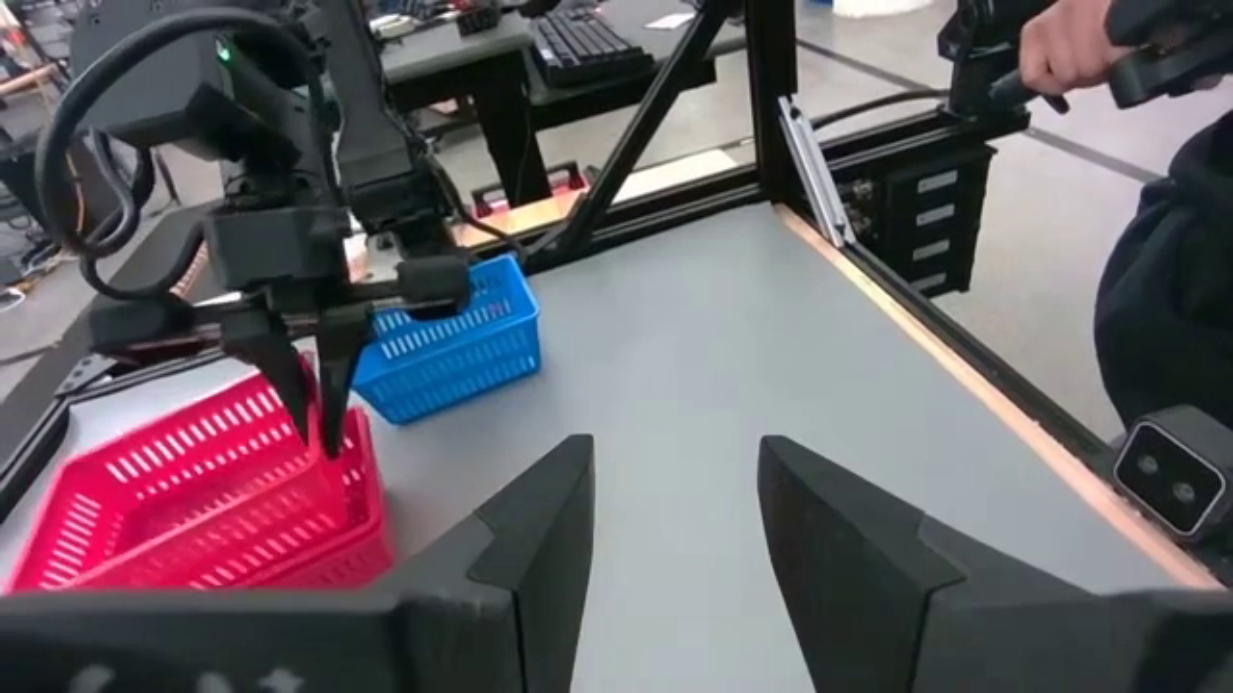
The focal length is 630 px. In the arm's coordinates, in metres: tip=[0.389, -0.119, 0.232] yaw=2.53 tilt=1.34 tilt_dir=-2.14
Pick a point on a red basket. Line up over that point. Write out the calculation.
Red basket: pixel (207, 538)
Going straight down, the gripper lands: below the image
Offset right in the image: about -0.267 m
Offset up in the image: about 0.145 m
Image right, in the arm's axes = (cos(yaw), sin(yaw)) = (cos(2.53), sin(2.53)) = (-0.819, 0.574)
Image up, in the arm's axes = (-sin(yaw), cos(yaw)) = (-0.574, -0.819)
Move = offset right * image right + offset up * image up = -0.267 * (-0.819, 0.574) + 0.145 * (-0.574, -0.819) = (0.135, -0.272) m
Target = tip + move = (0.389, -0.119) + (0.135, -0.272) = (0.524, -0.391) m
Distance to move = sqrt(0.135^2 + (-0.272)^2) = 0.304 m
Already lined up (within 0.02 m)? 0.304 >= 0.02, so no
